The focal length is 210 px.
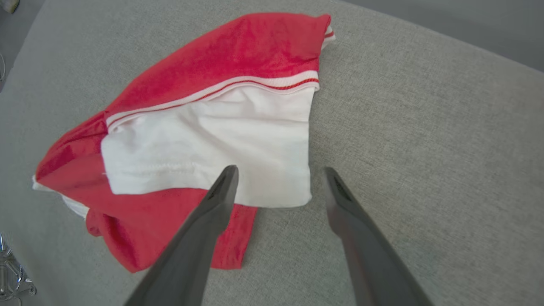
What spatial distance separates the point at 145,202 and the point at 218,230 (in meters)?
0.10

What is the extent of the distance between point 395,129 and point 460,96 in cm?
5.4

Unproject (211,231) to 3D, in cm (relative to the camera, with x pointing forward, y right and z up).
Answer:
(7.3, -2.1, -2.8)

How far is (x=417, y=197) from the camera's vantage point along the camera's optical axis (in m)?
0.14

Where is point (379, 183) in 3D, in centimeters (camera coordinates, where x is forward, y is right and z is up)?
(14.7, 7.7, -2.2)

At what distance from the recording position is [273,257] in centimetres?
15.5

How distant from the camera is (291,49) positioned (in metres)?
0.15

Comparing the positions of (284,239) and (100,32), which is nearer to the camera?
(284,239)

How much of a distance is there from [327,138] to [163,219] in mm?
134

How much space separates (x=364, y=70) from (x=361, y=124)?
4.6 centimetres

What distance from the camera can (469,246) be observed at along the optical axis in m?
0.13

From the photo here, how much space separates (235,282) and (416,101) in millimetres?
195

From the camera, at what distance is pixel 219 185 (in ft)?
0.29

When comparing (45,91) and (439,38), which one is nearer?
(439,38)

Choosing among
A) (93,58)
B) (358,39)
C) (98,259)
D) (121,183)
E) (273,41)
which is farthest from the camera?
(93,58)

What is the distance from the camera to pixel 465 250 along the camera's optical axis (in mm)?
130

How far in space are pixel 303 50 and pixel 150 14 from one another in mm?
190

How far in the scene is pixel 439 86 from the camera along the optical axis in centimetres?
15.3

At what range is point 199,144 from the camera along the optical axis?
140 mm

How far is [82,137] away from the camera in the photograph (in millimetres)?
163

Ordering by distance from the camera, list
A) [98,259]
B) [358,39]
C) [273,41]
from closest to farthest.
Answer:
1. [273,41]
2. [358,39]
3. [98,259]

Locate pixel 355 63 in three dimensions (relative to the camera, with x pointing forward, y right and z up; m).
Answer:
(0.168, 0.068, 0.073)

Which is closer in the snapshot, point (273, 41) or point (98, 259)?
point (273, 41)
